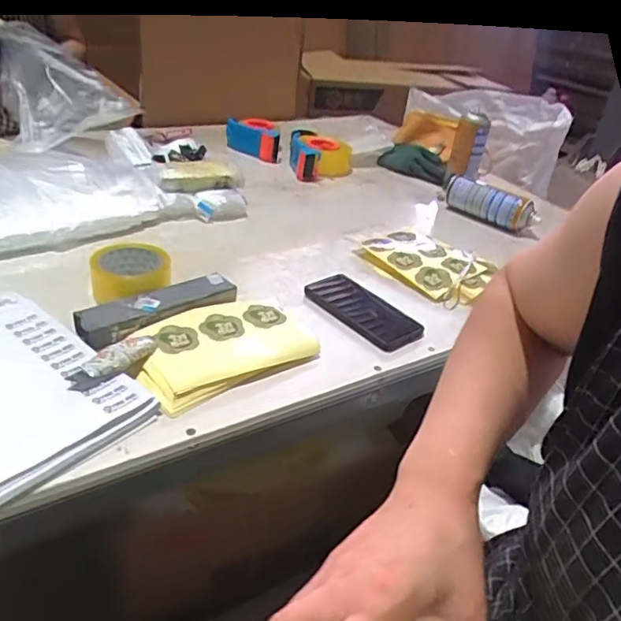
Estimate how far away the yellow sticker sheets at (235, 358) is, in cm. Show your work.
Endpoints: (137, 380), (292, 317)
Physical span ≈ 20.2 cm
Span in pixels = √((292 − 137)² + (380 − 317)²) = 167 px
Focal length ≈ 570 px
Depth = focal length × physical span / span in pixels = 570 × 20.2 / 167 = 68.9 cm
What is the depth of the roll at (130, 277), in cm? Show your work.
Endpoints: (90, 278), (170, 258)
Physical span ≈ 11.3 cm
Span in pixels = √((170 − 90)² + (278 − 258)²) = 82 px
Depth = focal length × physical span / span in pixels = 570 × 11.3 / 82 = 78.5 cm
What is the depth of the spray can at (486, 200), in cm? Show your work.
Endpoints: (444, 187), (537, 221)
Physical span ≈ 19.8 cm
Span in pixels = √((537 − 444)² + (221 − 187)²) = 99 px
Depth = focal length × physical span / span in pixels = 570 × 19.8 / 99 = 114.0 cm
